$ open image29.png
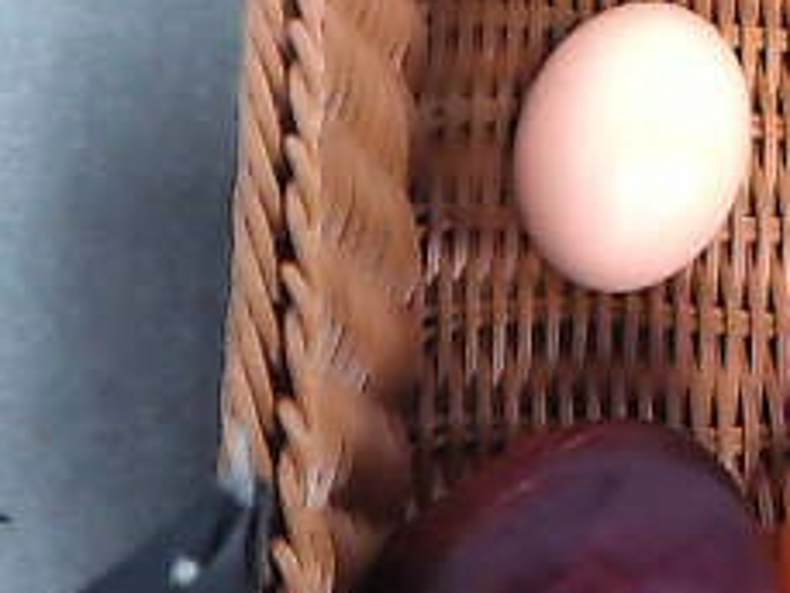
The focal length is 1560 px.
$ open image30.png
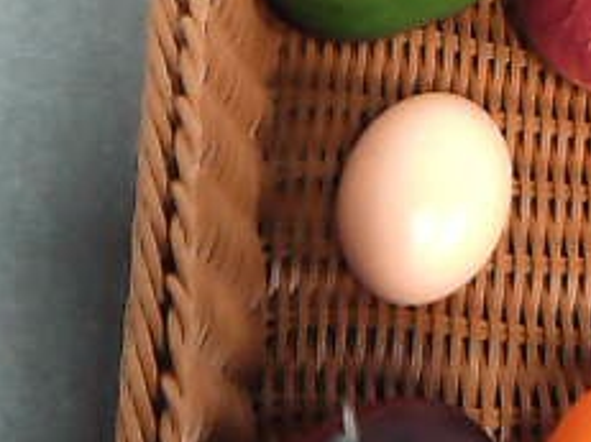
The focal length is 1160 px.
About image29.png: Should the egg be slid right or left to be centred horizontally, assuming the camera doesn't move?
left
